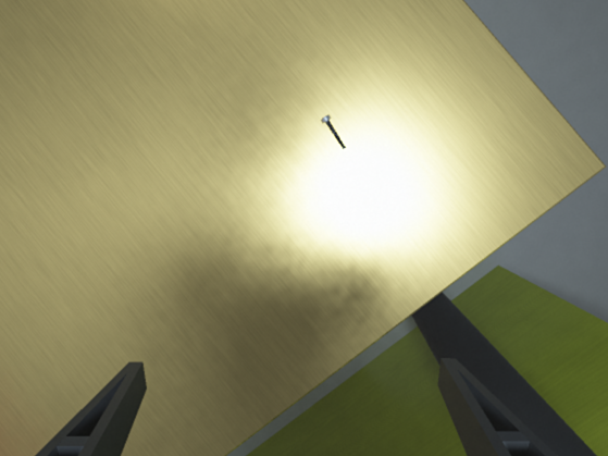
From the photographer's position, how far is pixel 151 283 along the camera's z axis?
1.351 feet

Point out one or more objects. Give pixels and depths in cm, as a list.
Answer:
- bolt [333,131]: 37.6 cm

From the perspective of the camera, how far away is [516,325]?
36.03 inches

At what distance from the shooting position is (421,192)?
383 mm

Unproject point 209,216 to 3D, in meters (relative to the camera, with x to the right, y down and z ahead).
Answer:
(-0.090, -0.012, 0.400)

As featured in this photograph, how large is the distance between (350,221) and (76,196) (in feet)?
0.879

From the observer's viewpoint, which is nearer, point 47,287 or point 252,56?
point 252,56

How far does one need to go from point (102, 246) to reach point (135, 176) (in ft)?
0.252

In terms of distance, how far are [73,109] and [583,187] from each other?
125.3 cm

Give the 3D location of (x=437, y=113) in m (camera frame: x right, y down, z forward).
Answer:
(0.118, -0.102, 0.374)

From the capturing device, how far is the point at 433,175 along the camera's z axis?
381 mm

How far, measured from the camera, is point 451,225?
0.385 meters

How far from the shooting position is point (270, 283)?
403mm

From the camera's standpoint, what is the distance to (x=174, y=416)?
42.6cm

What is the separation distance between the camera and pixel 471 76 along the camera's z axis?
0.368 meters

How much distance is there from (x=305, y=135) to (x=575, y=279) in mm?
1132
